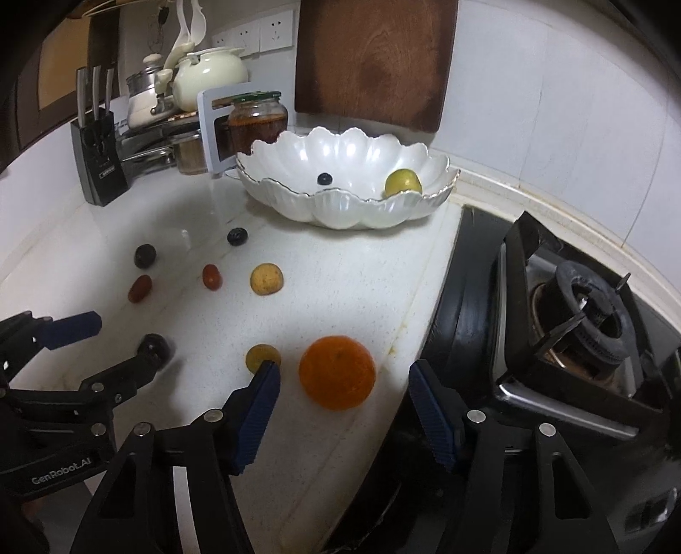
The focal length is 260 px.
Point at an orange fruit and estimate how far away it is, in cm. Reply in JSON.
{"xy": [336, 372], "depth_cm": 13.5}
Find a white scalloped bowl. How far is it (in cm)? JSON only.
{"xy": [280, 174], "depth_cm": 35.3}
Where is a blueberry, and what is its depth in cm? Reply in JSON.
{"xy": [237, 235], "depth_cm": 25.5}
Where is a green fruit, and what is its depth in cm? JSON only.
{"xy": [403, 180], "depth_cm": 29.0}
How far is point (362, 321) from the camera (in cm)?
20.1
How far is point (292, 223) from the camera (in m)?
0.292
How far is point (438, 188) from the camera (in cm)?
30.0
